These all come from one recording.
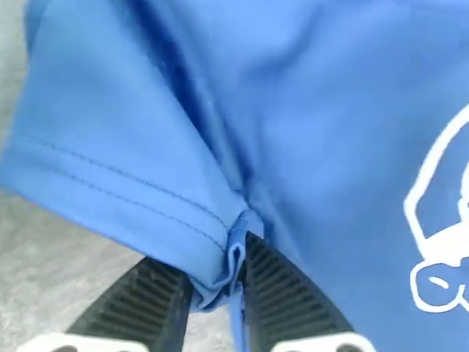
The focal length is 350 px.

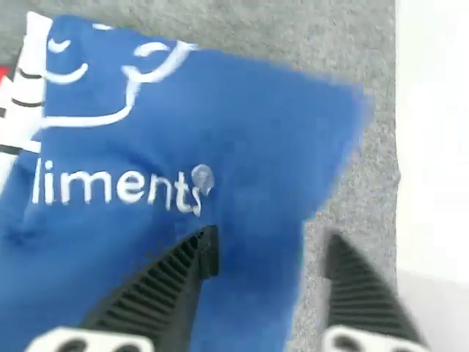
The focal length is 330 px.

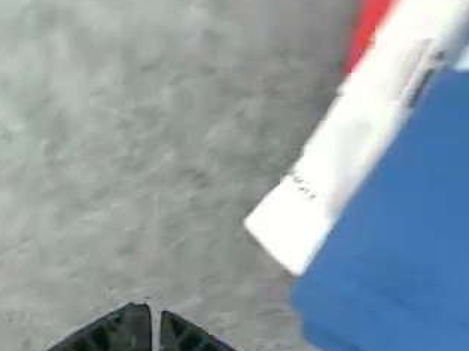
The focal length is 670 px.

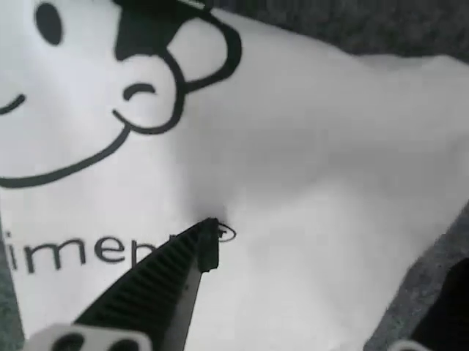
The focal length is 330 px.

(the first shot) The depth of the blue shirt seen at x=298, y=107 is 0.138 m.
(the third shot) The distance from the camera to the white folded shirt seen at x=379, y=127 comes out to 0.198 m.
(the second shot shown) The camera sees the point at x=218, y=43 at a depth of 0.258 m.
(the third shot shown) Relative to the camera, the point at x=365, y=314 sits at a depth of 0.182 m.
